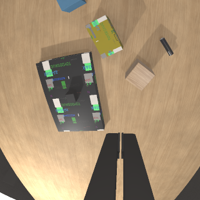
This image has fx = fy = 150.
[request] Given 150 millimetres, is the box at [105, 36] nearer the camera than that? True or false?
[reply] false
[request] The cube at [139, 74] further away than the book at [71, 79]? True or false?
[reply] false
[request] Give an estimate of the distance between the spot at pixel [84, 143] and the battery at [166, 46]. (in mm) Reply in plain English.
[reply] In the real scene, the spot at pixel [84, 143] and the battery at [166, 46] are separated by 438 millimetres, point to point.
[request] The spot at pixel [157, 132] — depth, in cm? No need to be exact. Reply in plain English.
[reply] The spot at pixel [157, 132] is at a depth of 47 centimetres.
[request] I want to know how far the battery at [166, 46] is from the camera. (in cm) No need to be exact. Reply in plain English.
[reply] The battery at [166, 46] is at a depth of 33 centimetres.
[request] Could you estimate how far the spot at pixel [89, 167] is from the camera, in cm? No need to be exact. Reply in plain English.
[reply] The depth of the spot at pixel [89, 167] is 62 centimetres.
